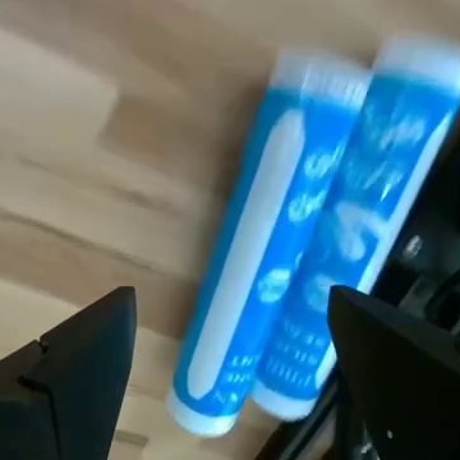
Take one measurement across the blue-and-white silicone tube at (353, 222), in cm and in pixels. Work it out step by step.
Real size ~ 4.1 cm
Opposite edges: (323, 208), (394, 242)
Apparent size = sqrt((394 - 323)**2 + (242 - 208)**2) = 79 px
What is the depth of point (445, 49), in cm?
23.2
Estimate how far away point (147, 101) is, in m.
0.222
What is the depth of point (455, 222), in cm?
23.7
